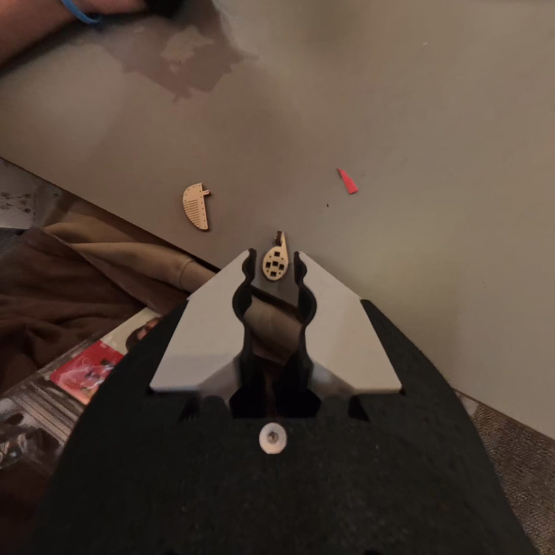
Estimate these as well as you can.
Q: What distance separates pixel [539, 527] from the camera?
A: 63 cm
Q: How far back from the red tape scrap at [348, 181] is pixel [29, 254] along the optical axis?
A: 3 cm
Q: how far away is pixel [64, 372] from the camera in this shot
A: 14 cm
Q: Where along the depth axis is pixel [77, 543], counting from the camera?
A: 4 cm
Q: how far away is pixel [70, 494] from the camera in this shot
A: 5 cm
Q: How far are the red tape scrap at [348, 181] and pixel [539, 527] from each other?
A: 109 cm
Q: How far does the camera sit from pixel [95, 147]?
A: 20 cm
